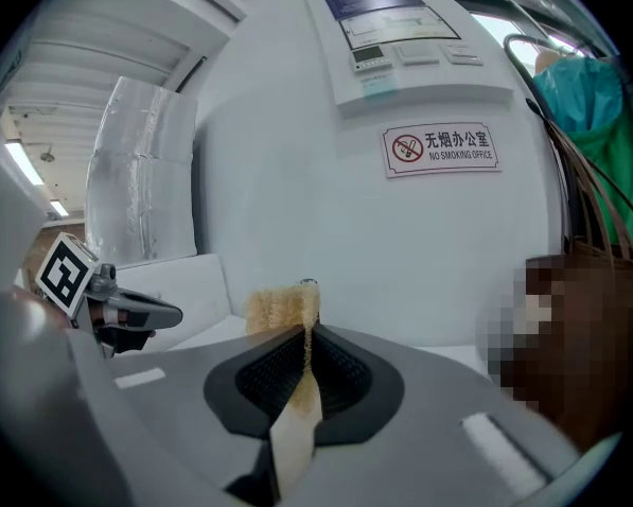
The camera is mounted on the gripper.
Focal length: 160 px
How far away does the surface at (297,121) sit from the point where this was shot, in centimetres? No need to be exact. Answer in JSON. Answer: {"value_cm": 36}
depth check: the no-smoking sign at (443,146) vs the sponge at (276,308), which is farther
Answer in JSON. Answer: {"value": "no-smoking sign"}
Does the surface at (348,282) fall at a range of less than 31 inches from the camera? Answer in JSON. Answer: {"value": true}
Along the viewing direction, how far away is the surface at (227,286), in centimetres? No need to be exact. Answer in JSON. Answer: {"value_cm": 54}
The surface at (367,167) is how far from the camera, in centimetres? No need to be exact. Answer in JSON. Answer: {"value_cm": 31}
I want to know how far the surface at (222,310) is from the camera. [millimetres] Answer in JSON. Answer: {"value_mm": 509}
